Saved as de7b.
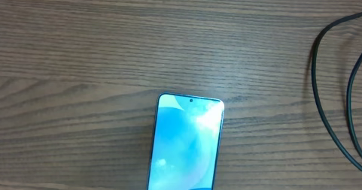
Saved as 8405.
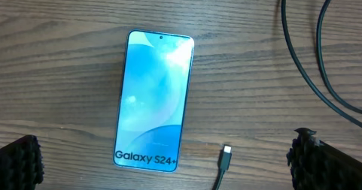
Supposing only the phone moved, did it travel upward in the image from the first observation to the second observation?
Yes
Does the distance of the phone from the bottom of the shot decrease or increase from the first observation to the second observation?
Increase
